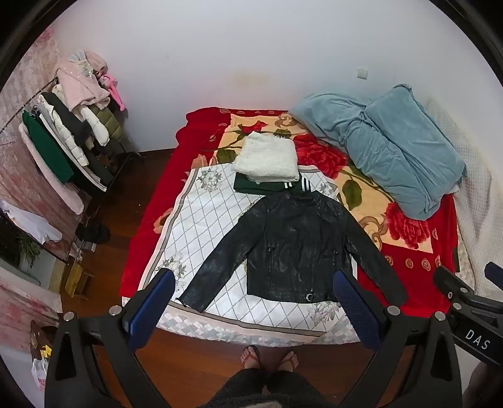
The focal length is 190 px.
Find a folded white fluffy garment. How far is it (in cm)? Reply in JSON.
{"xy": [267, 158], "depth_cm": 89.9}
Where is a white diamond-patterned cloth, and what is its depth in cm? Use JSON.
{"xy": [213, 219], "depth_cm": 89.8}
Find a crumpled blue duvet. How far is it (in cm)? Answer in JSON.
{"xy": [396, 147], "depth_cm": 87.8}
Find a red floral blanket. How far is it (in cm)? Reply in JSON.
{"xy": [408, 269], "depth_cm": 70.8}
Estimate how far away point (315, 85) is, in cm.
123.6
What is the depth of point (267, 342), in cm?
63.7
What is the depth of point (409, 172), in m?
0.832
